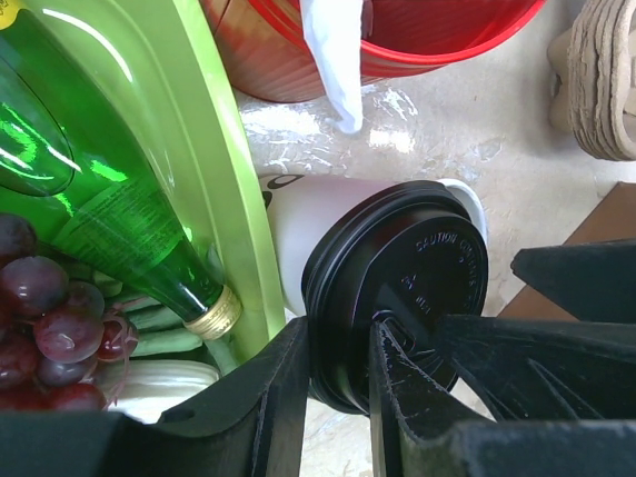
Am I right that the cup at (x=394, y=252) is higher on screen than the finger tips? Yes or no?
yes

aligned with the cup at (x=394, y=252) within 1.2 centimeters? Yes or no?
no

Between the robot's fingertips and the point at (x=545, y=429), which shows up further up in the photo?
the robot's fingertips

